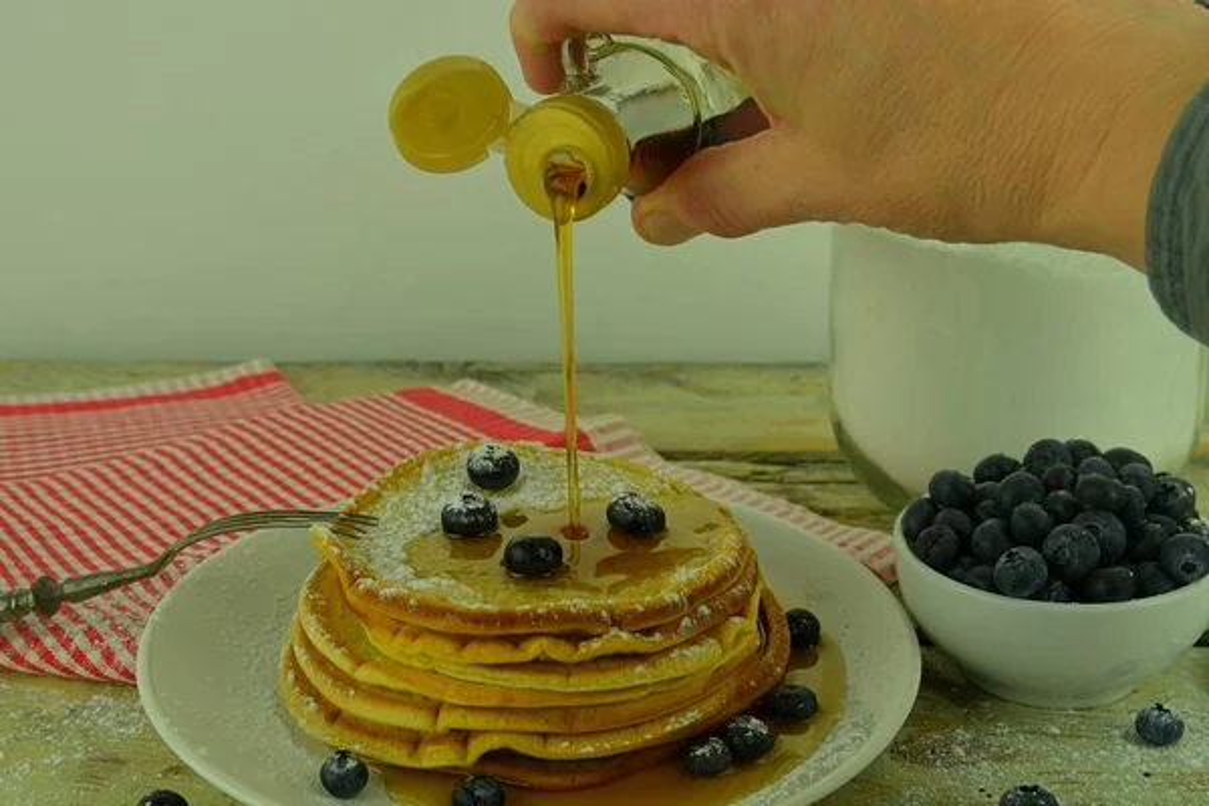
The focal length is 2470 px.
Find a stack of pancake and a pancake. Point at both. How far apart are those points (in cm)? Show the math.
Stack of pancake: pixel (530, 641), depth ≈ 67.6 cm
Pancake: pixel (532, 504), depth ≈ 75.1 cm
Offset across the image ≈ 3.4 cm
Depth offset = 75.1 - 67.6 = 7.5 cm
Distance = √(offset across the image² + depth offset²) = √(3.4² + 7.5²) = 8.2 cm
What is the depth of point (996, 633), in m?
0.725
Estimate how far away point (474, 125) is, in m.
0.679
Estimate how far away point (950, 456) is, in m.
0.837
